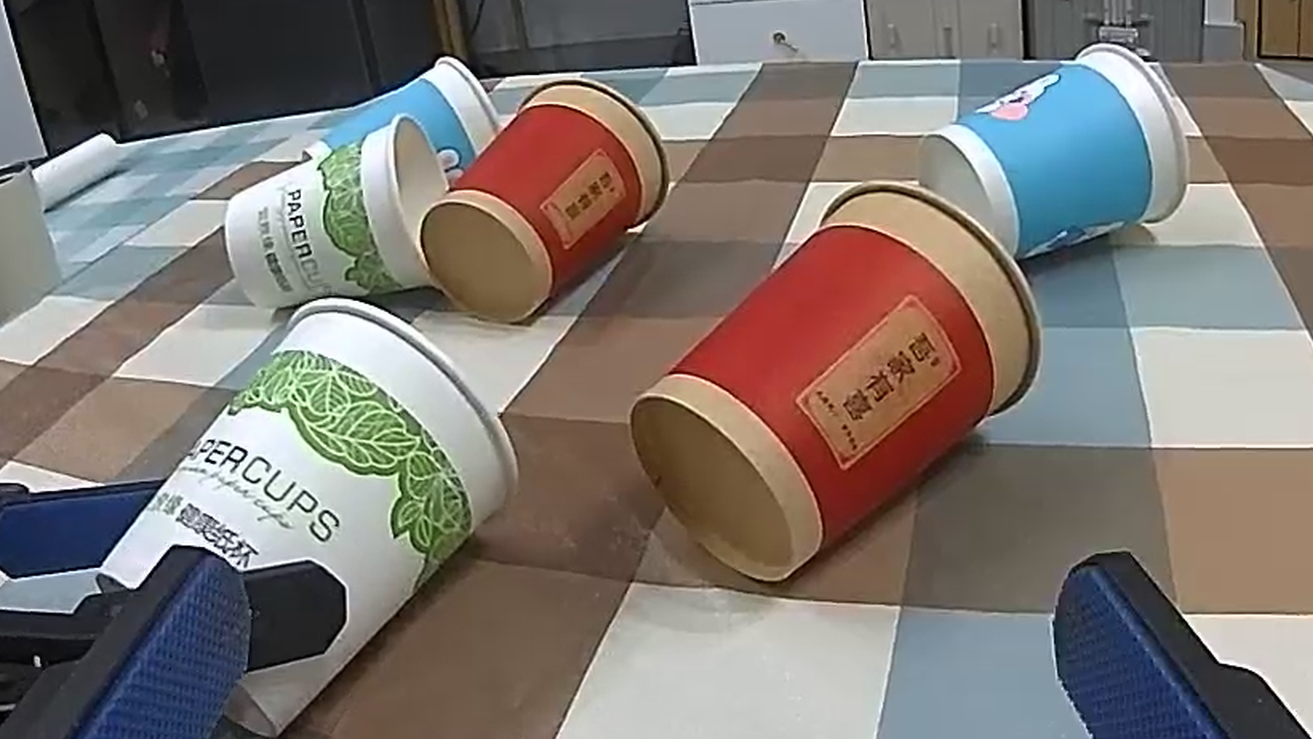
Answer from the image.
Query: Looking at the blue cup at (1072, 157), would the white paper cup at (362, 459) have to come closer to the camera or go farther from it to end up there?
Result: Farther
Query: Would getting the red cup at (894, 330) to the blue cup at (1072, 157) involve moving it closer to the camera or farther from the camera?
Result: Farther
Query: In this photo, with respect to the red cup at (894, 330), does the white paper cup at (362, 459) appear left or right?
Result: Left
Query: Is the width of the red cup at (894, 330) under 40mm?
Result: No
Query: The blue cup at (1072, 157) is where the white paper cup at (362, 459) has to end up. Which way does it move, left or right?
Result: Right
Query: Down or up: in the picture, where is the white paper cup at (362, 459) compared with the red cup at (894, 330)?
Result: Down
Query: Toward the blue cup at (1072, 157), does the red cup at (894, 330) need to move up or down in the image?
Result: Up
